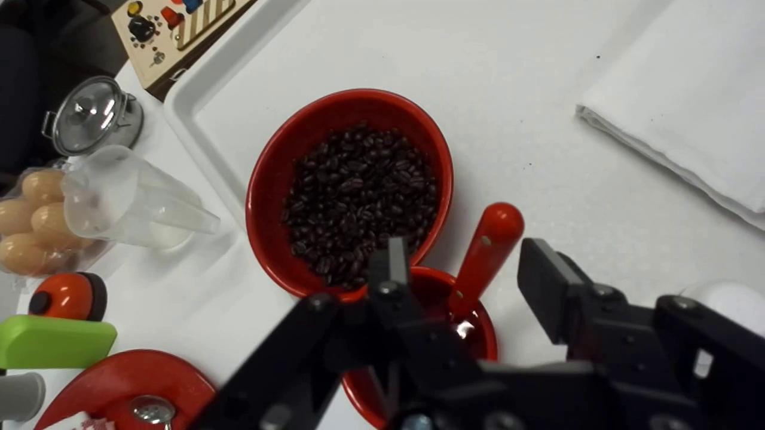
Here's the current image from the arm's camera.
Looking at this photo directly, which side of the picture is the cloth at (676, 100) on, left or right?
right
Which vertical rule-of-thirds line is the cup farther from: left or right?
right
Which half of the photo would a careless crop have to discard to lose the cup, left or right?
left
